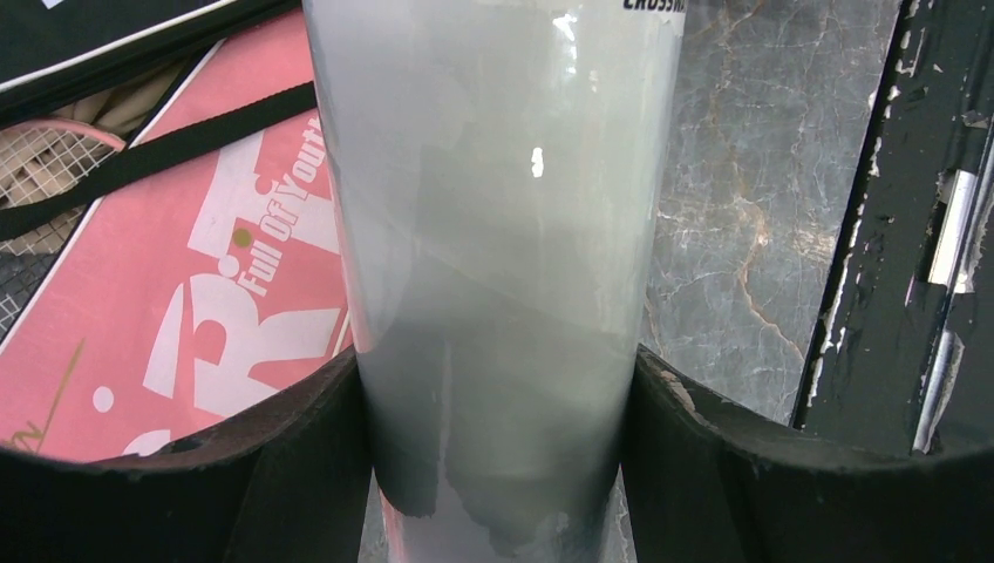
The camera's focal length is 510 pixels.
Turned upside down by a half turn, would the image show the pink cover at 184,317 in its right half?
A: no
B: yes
B: yes

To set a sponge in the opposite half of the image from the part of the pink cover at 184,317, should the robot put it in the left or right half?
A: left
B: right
B: right

